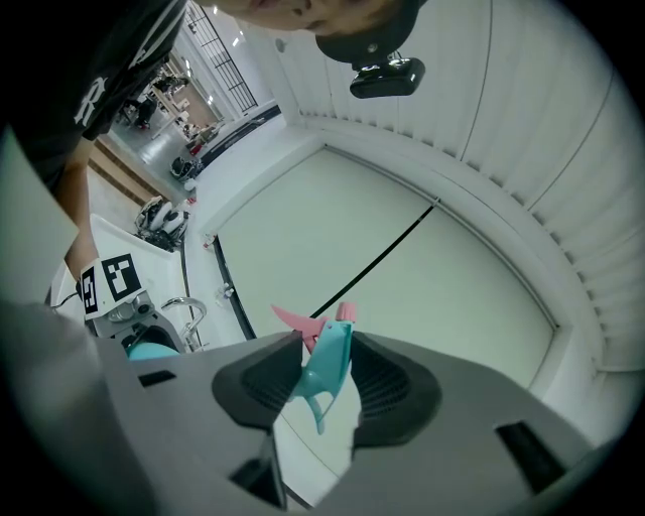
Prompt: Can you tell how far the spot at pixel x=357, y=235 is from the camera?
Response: 1.30 m

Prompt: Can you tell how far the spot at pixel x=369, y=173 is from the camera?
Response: 1.54 m

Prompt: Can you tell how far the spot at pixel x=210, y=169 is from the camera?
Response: 2.66 m

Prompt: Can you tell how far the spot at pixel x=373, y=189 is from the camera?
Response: 1.44 m

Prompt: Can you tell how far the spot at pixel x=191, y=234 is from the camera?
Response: 1.74 m

